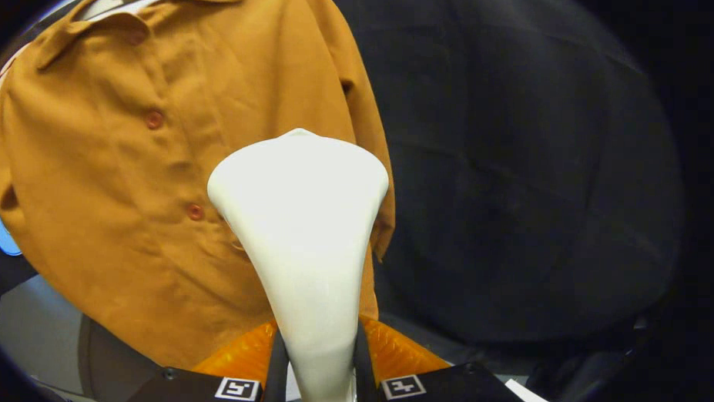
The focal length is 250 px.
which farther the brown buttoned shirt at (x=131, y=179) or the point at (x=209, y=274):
The point at (x=209, y=274).
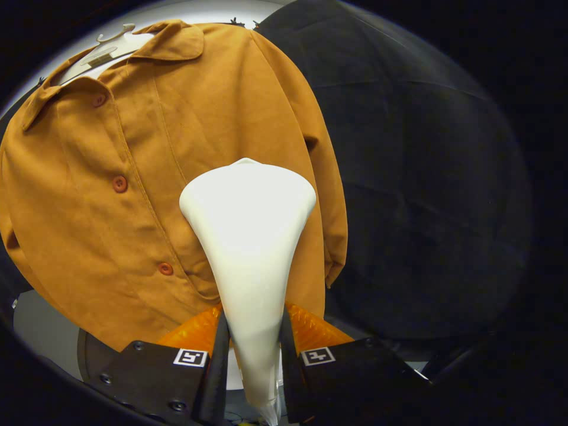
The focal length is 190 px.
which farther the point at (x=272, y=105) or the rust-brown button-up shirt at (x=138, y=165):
The point at (x=272, y=105).
